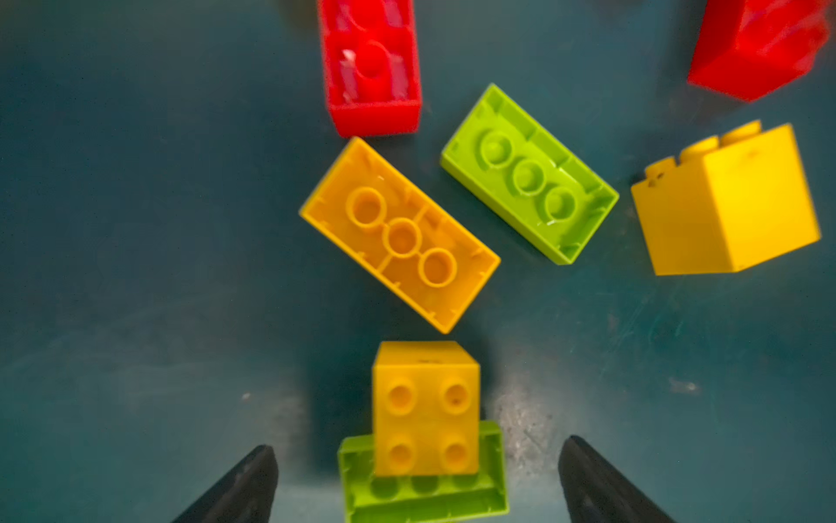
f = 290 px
- fingertip-to-lime green brick near x=423, y=497 distance: 3.2 centimetres
- the upturned orange brick near x=401, y=236 horizontal offset from tool tip: left: 0.2 centimetres
- the yellow cube alignment move from the tool axis: right: 10.7 centimetres, up: 6.7 centimetres
- the upturned lime brick near x=530, y=175 side relative to gripper (left/right): right
- the square yellow-orange brick near x=425, y=408 left/right from fingers: right: 0.5 centimetres
- the yellow cube depth estimate: 9.7 centimetres
- the upturned lime brick near x=530, y=175 forward distance from tips along the approach axis: 5.7 centimetres
